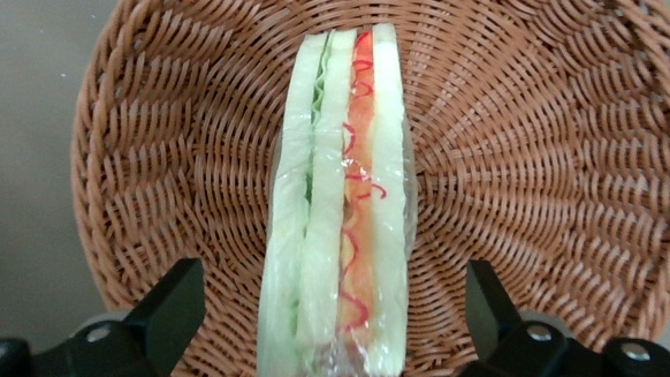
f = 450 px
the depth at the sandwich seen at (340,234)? 0.154 meters
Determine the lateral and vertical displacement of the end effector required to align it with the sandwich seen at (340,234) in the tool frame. right 0.001 meters, up 0.016 meters
